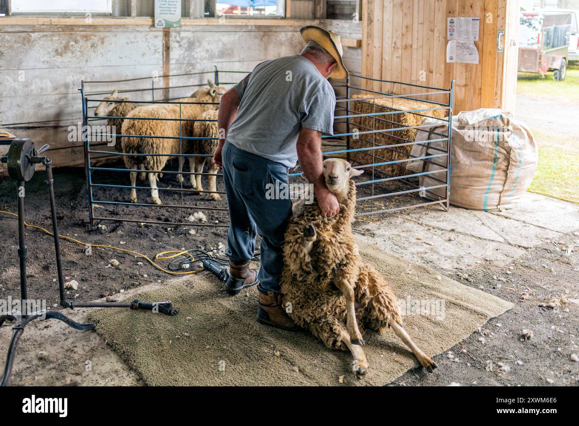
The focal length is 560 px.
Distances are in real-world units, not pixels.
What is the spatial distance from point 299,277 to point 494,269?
2.08 meters

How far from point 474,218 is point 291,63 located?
11.3ft

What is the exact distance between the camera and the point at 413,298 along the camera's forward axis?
4160 mm

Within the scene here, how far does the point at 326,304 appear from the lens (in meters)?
3.54

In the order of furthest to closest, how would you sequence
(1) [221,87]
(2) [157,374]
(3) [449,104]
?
(1) [221,87], (3) [449,104], (2) [157,374]

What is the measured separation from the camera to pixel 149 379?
3.16 meters

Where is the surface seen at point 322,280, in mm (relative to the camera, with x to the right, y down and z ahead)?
(205, 422, 3510)

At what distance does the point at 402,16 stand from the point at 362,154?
80.9 inches

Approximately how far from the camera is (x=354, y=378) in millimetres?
3197

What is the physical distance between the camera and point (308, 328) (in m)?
3.66

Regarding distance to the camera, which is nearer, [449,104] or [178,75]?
[449,104]

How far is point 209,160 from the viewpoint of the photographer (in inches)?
265

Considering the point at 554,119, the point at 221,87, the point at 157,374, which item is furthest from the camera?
the point at 554,119

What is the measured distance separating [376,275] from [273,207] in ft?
2.71

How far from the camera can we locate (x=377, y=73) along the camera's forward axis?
28.1 ft

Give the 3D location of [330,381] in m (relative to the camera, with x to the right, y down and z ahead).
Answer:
(0.23, 0.95, 3.18)

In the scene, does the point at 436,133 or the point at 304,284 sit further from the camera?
the point at 436,133

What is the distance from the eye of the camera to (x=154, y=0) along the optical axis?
7852 millimetres

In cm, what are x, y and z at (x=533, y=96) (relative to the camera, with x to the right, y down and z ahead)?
(515, -245, 1185)

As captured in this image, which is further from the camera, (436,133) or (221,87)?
(221,87)

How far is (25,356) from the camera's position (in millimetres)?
3398

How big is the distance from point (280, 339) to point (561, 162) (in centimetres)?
628

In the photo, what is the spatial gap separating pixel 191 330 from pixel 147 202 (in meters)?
3.07
